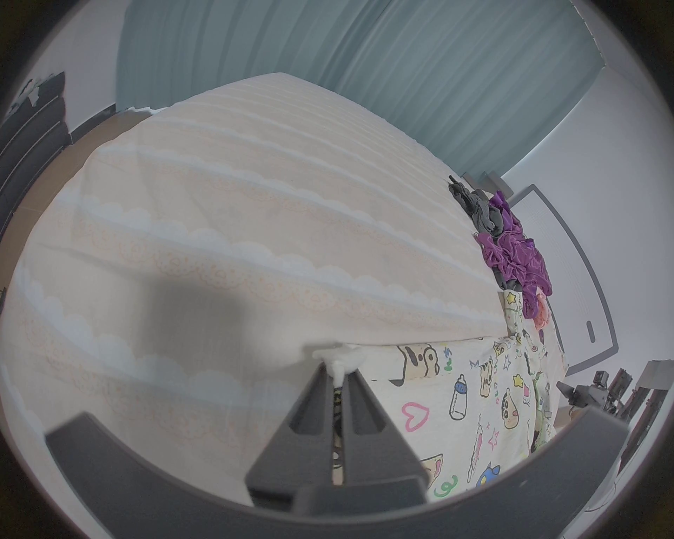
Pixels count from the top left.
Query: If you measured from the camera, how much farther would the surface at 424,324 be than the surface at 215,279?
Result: 0.051 m
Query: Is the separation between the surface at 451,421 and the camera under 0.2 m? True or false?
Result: true
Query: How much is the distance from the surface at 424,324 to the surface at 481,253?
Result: 0.328 m
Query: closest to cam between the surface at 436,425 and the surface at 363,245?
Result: the surface at 436,425
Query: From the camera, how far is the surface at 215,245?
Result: 0.101 m
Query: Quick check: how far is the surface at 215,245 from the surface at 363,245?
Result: 0.116 m
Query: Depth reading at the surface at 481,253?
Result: 0.340 m
